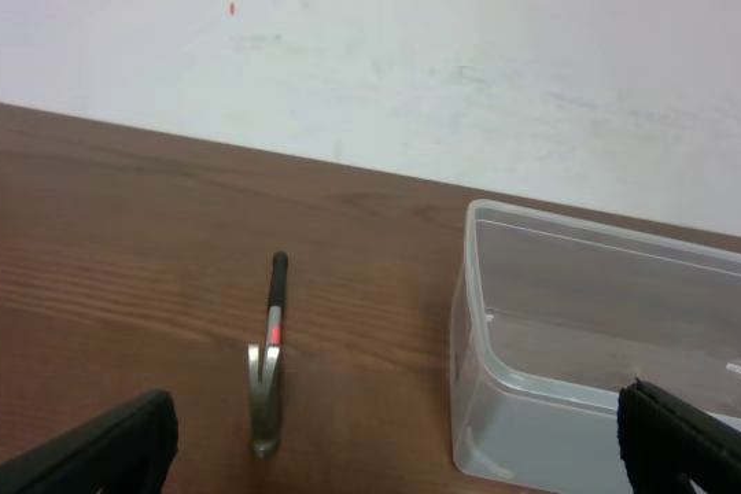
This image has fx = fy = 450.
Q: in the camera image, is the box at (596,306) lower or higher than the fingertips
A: Higher.
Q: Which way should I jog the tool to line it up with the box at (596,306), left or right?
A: Right.
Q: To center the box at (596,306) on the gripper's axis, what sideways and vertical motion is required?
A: 17.1 cm right, 14.3 cm down.
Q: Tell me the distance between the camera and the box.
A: Approx. 38.6 cm.
